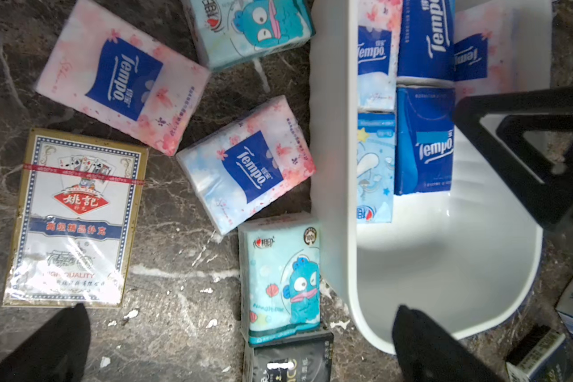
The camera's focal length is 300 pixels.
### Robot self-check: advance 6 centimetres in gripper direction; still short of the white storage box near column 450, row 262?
Yes.

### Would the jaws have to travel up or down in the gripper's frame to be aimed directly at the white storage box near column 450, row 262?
In the gripper frame, pointing straight at the white storage box near column 450, row 262 requires the gripper to move down.

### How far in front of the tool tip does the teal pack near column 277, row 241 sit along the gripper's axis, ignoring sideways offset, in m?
0.083 metres from the fingertips.

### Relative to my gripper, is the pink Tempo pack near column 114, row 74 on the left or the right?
Going by the photo, left.

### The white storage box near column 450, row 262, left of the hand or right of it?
The white storage box near column 450, row 262? right.

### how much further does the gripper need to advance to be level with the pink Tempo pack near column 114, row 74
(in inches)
Roughly 3.6 inches.

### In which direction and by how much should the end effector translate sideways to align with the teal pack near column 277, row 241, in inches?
For the teal pack near column 277, row 241: 0.7 inches to the right.

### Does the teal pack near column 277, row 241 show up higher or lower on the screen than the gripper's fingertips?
The teal pack near column 277, row 241 is higher in the image.

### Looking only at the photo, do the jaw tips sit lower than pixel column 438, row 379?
No.

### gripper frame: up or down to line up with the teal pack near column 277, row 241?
In the gripper's own frame, the vertical direction toward the teal pack near column 277, row 241 is down.

